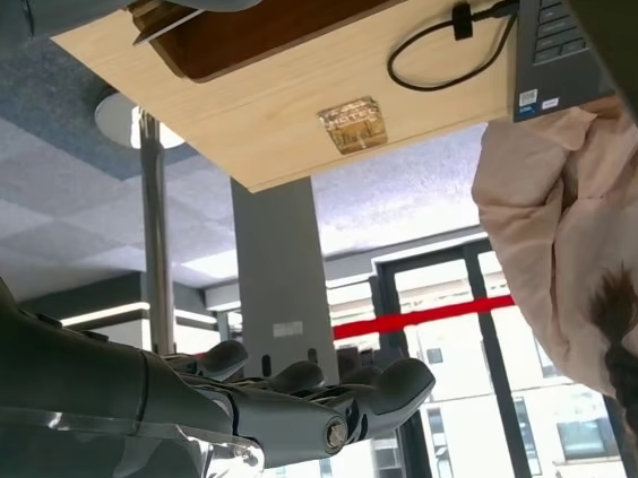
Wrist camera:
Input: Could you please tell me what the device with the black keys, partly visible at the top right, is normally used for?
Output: It is normally used for computing tasks such as typing, browsing and running programs.
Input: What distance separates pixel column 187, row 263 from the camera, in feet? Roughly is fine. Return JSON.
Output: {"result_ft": 10}
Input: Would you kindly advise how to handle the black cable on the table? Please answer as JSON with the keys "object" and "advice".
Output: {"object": "black cable", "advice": "Hold it gently, avoid sharp bends, and do not tug on its connected end."}
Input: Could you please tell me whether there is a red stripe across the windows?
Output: Yes, there is.
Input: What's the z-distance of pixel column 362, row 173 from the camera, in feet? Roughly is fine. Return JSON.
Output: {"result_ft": 8}
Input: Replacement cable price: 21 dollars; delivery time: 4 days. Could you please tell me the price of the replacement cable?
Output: 21 dollars
